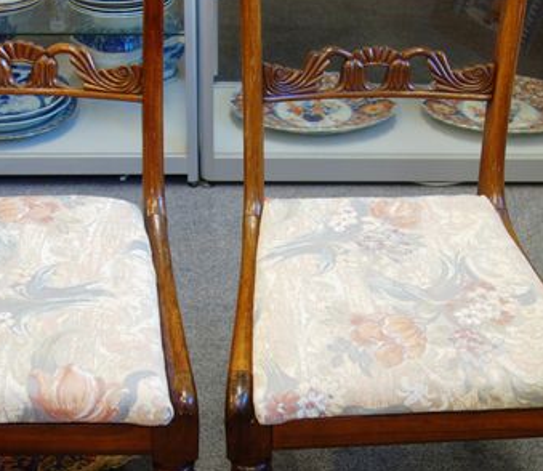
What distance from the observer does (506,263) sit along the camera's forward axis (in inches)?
53.8

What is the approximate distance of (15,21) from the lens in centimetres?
212

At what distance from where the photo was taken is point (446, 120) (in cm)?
242

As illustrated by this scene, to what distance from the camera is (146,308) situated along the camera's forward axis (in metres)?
1.27

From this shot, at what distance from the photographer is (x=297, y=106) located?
7.91 ft

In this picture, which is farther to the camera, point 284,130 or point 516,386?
point 284,130

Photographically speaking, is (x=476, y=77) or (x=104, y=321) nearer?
(x=104, y=321)

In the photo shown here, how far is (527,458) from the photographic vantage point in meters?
1.67

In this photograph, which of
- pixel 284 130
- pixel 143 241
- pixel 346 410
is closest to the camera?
pixel 346 410

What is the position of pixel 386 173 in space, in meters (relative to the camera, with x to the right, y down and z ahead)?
(0.25, -0.13, 2.32)

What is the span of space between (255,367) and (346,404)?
4.3 inches

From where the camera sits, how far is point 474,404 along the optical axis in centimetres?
119

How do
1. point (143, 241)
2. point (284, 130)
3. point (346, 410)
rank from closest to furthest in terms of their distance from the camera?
1. point (346, 410)
2. point (143, 241)
3. point (284, 130)

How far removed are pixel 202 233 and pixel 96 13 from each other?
1.61 ft

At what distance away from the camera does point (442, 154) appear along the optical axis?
7.63 feet

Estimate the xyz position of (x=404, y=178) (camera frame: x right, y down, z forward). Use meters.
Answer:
(0.29, -0.12, 2.33)

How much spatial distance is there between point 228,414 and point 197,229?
1.01m

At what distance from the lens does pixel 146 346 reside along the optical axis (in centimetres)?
120

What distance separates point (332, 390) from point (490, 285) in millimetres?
277

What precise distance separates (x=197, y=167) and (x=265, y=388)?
1160 mm

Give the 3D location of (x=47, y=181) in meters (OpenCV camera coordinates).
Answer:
(-0.49, -0.12, 2.31)

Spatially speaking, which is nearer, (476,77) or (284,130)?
(476,77)

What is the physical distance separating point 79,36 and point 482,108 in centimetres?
92
